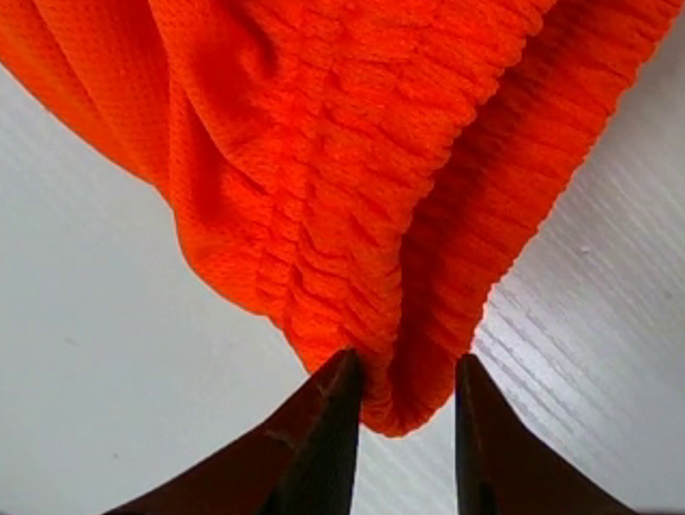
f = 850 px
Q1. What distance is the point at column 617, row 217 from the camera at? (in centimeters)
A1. About 18.0 centimeters.

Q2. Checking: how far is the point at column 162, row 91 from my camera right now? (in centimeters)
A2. I'd say 16.7 centimeters.

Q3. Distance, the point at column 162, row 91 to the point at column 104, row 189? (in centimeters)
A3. Roughly 5.0 centimeters in a straight line.

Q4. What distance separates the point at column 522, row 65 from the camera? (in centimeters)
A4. 14.3 centimeters from the camera.

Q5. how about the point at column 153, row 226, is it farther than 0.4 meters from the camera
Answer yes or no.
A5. no

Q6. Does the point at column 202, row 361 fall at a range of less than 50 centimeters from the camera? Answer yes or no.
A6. yes

